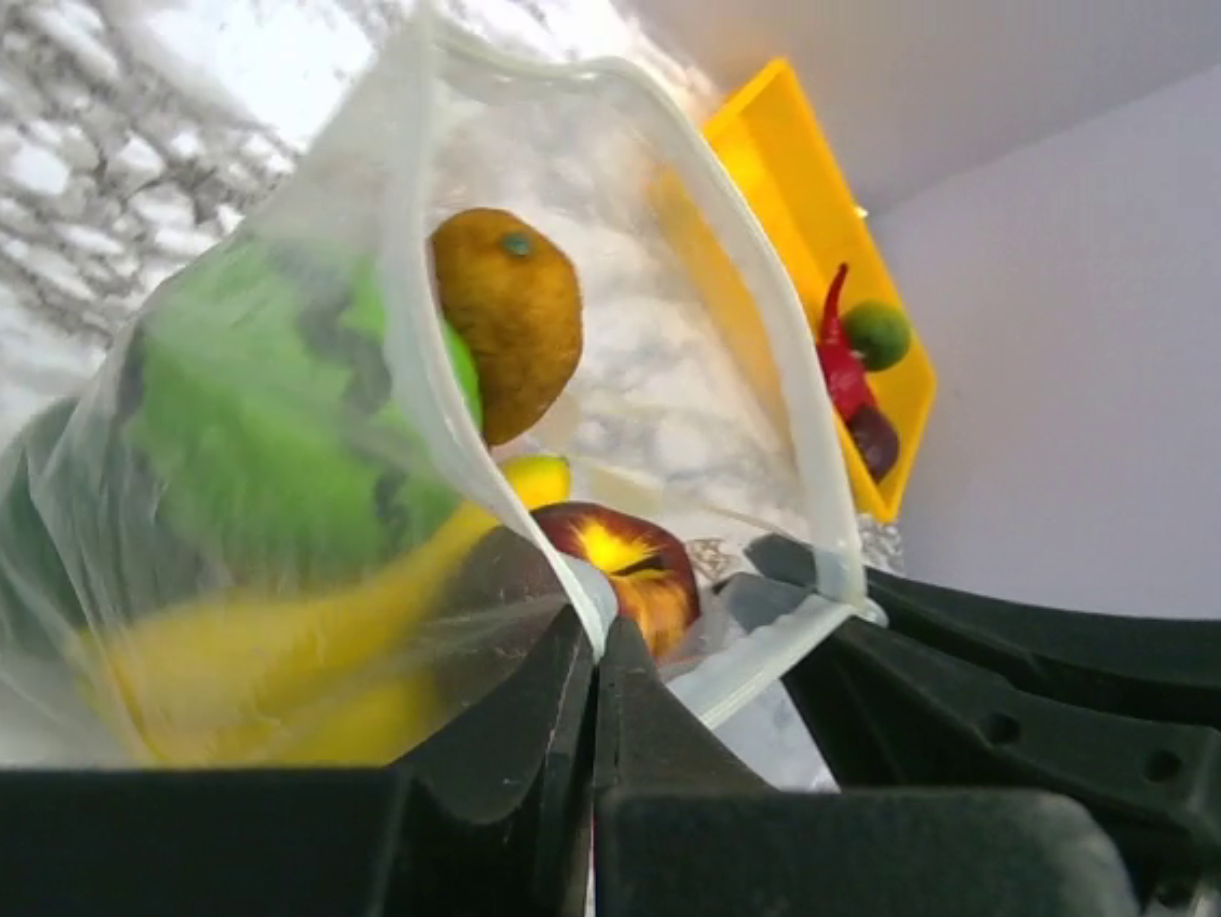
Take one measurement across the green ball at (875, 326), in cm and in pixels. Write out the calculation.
Physical size ≈ 7.0 cm
Edges: (860, 303), (899, 361)
Apparent size = sqrt((899 - 860)^2 + (361 - 303)^2) = 70 px
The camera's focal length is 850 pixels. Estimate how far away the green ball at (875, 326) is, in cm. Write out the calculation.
Depth = focal length * physical size / apparent size = 850 * 7.0 / 70 = 85.0 cm
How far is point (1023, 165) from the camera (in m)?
0.925
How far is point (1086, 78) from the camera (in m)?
0.826
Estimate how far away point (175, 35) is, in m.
0.398
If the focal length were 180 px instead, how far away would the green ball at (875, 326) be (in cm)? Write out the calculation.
Depth = focal length * physical size / apparent size = 180 * 7.0 / 70 = 18.0 cm
